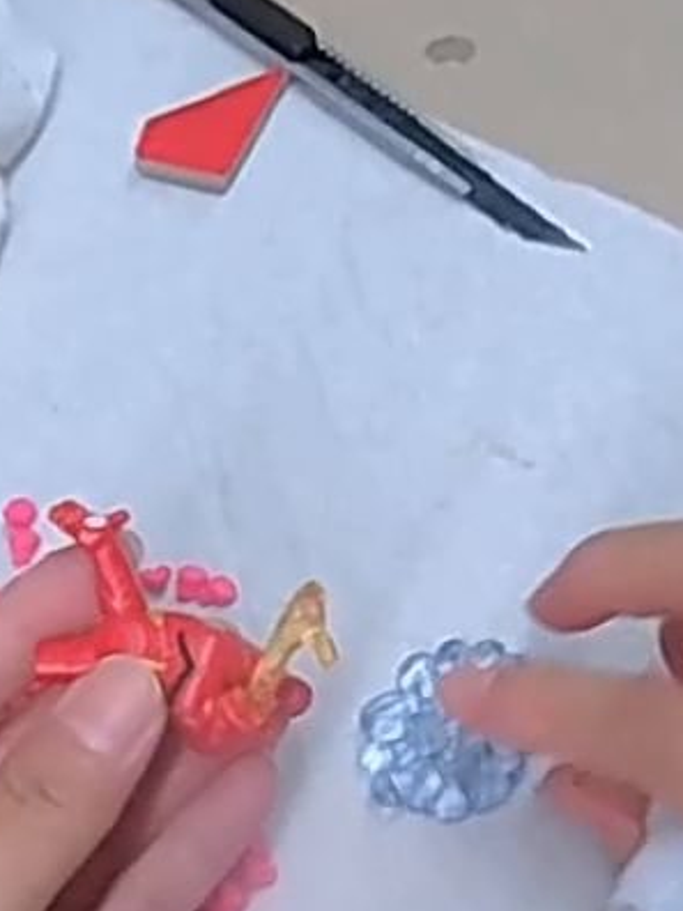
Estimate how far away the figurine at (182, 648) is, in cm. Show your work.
Opposite edges: (52, 523), (328, 625)
True size ≈ 4.6 cm
Apparent size = √((328 - 52)² + (625 - 523)²) = 294 px
Focal length ≈ 1540 px
Distance = focal length · true size / apparent size = 1540 · 4.6 / 294 = 24.1 cm
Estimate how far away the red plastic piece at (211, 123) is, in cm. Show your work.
Opposite edges: (271, 68), (203, 191)
True size ≈ 3.1 cm
Apparent size = √((271 - 203)² + (191 - 68)²) = 141 px
Distance = focal length · true size / apparent size = 1540 · 3.1 / 141 = 33.9 cm
